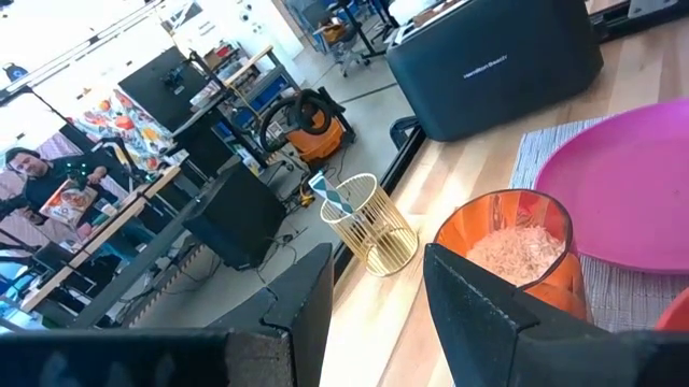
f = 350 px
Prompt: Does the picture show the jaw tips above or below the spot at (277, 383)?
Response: above

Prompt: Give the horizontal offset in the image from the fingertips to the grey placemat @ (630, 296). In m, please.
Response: right: 0.201 m

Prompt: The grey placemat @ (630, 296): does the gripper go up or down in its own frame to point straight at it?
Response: down

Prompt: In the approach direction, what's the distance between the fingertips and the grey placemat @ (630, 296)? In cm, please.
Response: 12.1 cm

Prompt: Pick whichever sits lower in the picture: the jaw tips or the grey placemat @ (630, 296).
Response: the grey placemat @ (630, 296)

